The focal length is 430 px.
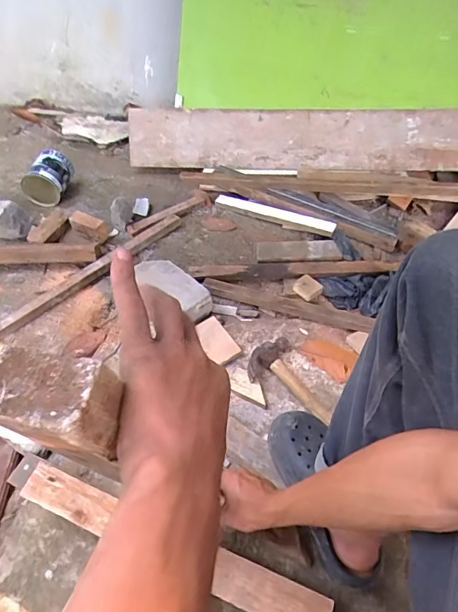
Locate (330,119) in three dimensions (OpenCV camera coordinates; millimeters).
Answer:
(305, -557, 1290)

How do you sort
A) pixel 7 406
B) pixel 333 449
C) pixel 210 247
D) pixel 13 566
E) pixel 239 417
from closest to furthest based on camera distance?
pixel 7 406 < pixel 333 449 < pixel 13 566 < pixel 239 417 < pixel 210 247

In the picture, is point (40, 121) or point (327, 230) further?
point (40, 121)

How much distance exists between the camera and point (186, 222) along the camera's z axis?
120.2 centimetres

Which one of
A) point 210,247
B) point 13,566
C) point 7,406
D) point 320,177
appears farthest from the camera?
point 320,177

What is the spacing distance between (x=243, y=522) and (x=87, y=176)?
1.185m

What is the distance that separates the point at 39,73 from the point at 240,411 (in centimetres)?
136.0

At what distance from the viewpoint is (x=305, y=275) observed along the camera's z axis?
1050mm

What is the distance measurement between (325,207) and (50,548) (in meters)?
1.023

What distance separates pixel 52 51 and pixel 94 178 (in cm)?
46.9

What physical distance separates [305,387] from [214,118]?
32.00 inches

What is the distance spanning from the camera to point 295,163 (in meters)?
1.327

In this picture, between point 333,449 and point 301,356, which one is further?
point 301,356

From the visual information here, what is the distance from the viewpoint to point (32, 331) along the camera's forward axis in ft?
3.268

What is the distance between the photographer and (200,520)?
0.191m

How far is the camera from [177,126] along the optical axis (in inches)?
49.23

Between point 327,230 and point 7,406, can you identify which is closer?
point 7,406

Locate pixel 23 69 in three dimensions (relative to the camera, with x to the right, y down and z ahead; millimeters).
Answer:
(-701, -807, 1474)

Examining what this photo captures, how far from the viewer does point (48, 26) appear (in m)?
1.358

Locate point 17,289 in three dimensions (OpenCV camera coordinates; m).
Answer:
(-0.521, -0.040, 1.061)

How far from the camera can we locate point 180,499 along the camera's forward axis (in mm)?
192

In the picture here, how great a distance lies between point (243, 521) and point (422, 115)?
1365mm

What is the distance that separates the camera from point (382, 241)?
115.5 centimetres
